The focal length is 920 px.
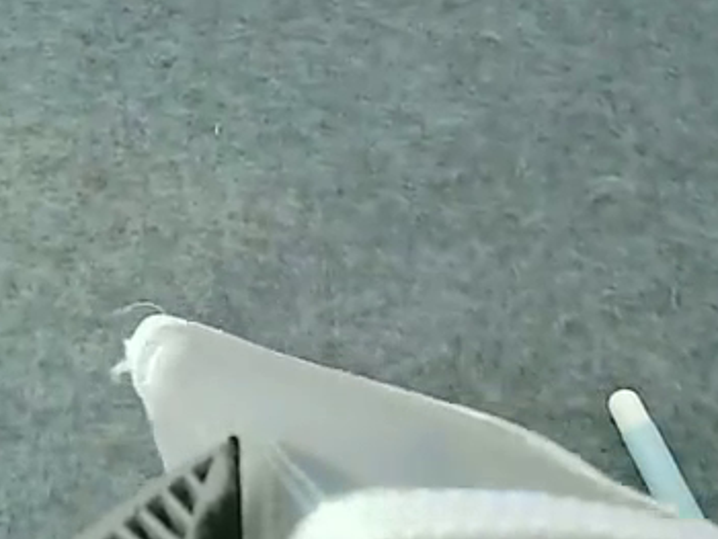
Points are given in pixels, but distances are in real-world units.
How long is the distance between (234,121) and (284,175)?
36 millimetres

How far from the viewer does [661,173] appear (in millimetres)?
450

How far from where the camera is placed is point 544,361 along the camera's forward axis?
37.5 cm

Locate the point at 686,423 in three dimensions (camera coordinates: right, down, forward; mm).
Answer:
(130, 61, 366)

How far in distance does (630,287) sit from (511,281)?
5.4 cm

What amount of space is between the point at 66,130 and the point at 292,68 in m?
0.11

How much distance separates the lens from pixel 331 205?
16.22 inches

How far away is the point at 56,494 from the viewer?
1.055 feet

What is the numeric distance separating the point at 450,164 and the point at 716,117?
5.66 inches

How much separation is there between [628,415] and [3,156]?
0.911ft

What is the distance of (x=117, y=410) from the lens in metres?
0.34

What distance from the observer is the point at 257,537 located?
13.2cm

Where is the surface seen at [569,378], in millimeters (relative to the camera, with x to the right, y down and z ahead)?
(85, 44, 371)

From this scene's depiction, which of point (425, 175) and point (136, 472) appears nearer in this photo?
point (136, 472)

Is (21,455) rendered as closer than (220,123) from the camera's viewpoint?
Yes

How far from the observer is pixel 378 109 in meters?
0.45

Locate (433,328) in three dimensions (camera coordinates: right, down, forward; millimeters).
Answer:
(31, 24, 377)

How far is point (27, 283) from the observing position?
36.5cm

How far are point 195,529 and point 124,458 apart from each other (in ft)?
0.77

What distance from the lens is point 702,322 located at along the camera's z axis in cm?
40.0
